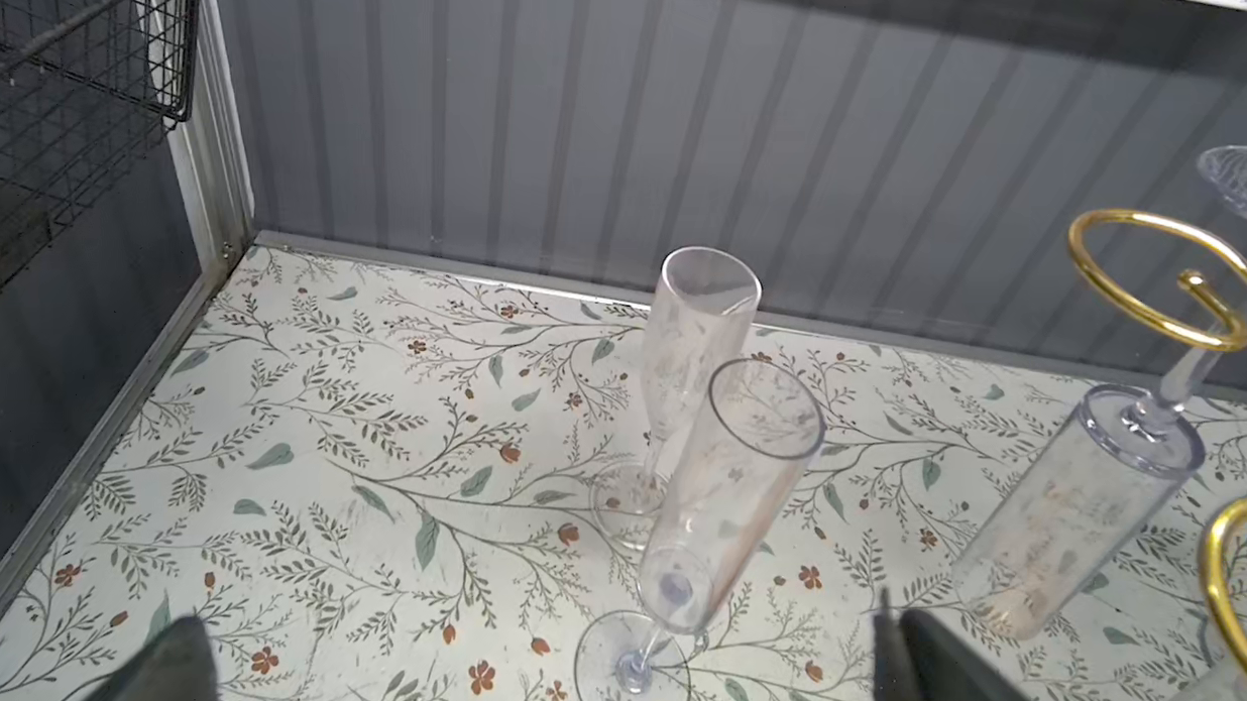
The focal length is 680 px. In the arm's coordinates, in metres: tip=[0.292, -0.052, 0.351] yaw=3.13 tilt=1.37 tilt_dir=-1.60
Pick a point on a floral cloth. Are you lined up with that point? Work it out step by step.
Floral cloth: pixel (341, 486)
Spot straight below the gripper: below the image
Error right in the image ≈ -0.105 m
Error up in the image ≈ 0.249 m
Image right, in the arm's axes = (cos(yaw), sin(yaw)) = (cos(3.13), sin(3.13)) = (-1.000, 0.012)
Image up, in the arm's axes = (-sin(yaw), cos(yaw)) = (-0.012, -1.000)
Move = error right × image right + error up × image up = -0.105 × (-1.000, 0.012) + 0.249 × (-0.012, -1.000) = (0.102, -0.250) m
Target = tip + move = (0.292, -0.052) + (0.102, -0.250) = (0.394, -0.302) m
Distance to move = √(0.102² + (-0.250)²) = 0.270 m
Lined up (within 0.02 m)? 0.270 ≥ 0.02, so no
